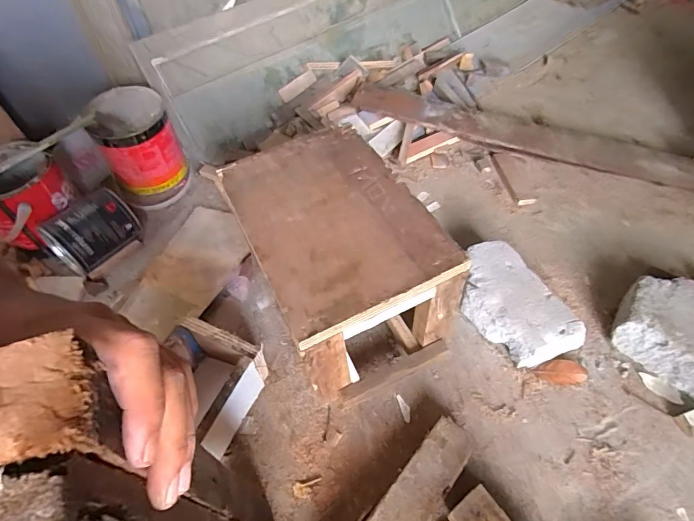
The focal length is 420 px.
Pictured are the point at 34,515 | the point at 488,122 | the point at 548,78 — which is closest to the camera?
the point at 34,515

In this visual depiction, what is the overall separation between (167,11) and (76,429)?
0.951m

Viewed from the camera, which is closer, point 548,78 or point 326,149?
point 326,149

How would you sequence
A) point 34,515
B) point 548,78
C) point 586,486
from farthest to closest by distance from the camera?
1. point 548,78
2. point 586,486
3. point 34,515

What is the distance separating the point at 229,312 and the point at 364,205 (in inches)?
12.92

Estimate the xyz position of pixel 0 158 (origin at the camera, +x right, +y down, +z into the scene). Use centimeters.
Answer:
(-61.1, -17.9, 73.8)

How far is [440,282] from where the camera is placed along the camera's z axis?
497 mm

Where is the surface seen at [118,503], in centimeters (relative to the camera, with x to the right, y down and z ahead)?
(-8.1, 8.6, 14.8)

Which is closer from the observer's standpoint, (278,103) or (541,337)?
(541,337)

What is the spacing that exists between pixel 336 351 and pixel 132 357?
1.150 feet

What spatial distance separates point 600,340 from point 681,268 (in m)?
0.236

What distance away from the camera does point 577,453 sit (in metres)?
0.583

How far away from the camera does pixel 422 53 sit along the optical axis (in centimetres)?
118.1

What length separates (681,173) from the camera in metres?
0.876

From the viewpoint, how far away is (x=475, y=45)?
121.9cm

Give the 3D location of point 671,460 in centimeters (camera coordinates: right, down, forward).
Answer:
(44.3, 27.3, 57.3)

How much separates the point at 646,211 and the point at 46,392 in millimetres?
1006

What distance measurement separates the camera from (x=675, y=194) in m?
0.876

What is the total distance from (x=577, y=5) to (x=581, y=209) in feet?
3.219

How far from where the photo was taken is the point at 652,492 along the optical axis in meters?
0.549

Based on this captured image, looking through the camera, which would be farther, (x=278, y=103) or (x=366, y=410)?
(x=278, y=103)

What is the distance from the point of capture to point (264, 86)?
0.989 meters

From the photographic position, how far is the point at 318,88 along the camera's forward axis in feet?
3.379
